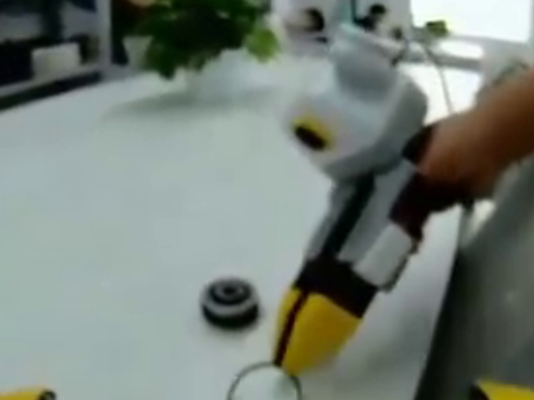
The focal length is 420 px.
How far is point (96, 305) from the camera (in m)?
0.31
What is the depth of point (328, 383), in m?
0.24
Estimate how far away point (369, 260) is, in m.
0.21
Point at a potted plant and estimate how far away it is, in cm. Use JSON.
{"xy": [203, 22], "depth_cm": 84.1}
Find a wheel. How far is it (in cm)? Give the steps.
Pixel: (230, 299)
Endpoints: (201, 303), (258, 303)
Apparent size = 258 - 201 = 57 px
True size ≈ 4.0 cm
Depth = focal length * true size / apparent size = 420 * 4.0 / 57 = 29.5 cm
